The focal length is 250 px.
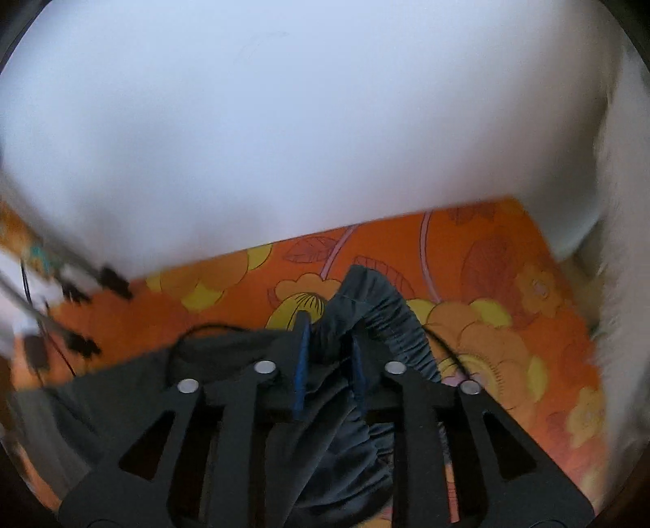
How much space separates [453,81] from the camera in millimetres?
124

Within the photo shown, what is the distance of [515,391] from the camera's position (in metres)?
0.133

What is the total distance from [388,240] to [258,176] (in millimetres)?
126

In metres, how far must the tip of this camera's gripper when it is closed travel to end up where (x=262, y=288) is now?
0.105

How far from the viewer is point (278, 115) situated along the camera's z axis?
0.433 feet

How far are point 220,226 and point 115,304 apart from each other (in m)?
0.197

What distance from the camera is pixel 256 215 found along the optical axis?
19.4 centimetres

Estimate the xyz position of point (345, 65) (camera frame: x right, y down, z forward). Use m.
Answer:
(0.011, -0.114, 0.113)

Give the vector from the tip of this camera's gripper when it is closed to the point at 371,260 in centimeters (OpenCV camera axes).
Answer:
(3.8, -3.7, 8.5)

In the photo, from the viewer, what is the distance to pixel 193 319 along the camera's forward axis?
21.0 centimetres

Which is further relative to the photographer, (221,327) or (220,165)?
(221,327)

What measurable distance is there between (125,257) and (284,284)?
6.64 inches

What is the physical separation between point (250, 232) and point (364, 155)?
4.50 inches

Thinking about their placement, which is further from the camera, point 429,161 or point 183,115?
point 429,161

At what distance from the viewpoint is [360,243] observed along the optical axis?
22.5cm

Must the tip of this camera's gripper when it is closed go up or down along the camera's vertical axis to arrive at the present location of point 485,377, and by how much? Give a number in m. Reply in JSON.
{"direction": "down", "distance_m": 0.050}

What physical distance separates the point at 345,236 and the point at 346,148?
0.089 metres

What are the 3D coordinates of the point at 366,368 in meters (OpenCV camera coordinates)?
(0.013, 0.036, 0.077)

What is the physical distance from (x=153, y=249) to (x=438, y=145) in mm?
266

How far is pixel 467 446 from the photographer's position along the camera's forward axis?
0.143 feet

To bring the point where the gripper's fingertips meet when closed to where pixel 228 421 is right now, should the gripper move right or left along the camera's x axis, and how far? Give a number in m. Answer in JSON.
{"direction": "left", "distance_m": 0.027}

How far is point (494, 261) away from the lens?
0.194 meters

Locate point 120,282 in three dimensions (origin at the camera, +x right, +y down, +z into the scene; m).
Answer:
(-0.240, 0.025, 0.219)

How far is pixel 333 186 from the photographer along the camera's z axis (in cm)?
18.7

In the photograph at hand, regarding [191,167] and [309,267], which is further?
[309,267]
